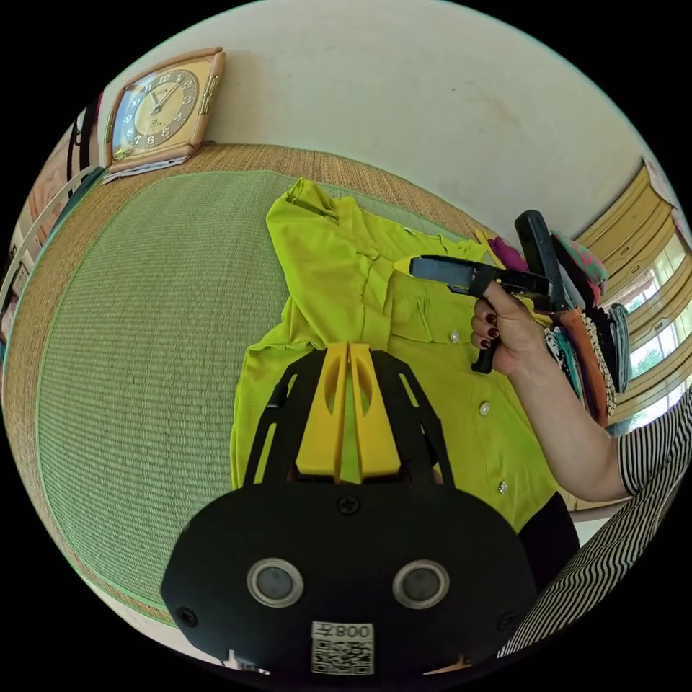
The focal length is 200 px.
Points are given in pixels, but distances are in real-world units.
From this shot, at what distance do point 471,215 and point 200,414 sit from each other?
1153 millimetres

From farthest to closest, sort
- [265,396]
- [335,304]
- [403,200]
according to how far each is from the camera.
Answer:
[403,200] > [335,304] > [265,396]

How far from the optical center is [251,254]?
0.796ft

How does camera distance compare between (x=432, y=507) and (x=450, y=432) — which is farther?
(x=450, y=432)

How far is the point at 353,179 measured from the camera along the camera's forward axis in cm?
43.1

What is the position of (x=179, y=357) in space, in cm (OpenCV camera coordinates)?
(-17.7, 0.7, 16.8)

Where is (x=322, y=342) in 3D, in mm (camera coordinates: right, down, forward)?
(-26, -9, 205)

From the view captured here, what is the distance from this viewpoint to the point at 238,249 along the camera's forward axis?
0.238 meters

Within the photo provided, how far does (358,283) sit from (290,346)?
0.409ft

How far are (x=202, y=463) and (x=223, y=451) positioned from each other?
25 millimetres

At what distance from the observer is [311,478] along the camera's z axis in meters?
0.060

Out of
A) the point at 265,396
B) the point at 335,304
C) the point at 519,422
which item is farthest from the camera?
the point at 519,422

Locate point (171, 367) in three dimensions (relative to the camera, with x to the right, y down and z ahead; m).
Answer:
(-0.183, 0.017, 0.161)

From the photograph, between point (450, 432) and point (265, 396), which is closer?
point (265, 396)

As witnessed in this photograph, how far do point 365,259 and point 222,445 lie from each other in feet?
0.944

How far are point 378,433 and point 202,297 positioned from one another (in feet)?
0.798

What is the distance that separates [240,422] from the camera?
0.159 meters

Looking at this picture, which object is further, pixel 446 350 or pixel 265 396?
pixel 446 350

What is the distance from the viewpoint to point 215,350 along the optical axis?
185mm

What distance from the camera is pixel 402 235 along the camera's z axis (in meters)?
0.382

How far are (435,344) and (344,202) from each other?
12.33 inches

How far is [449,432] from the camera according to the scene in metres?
0.232

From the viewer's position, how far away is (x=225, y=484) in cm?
14.1
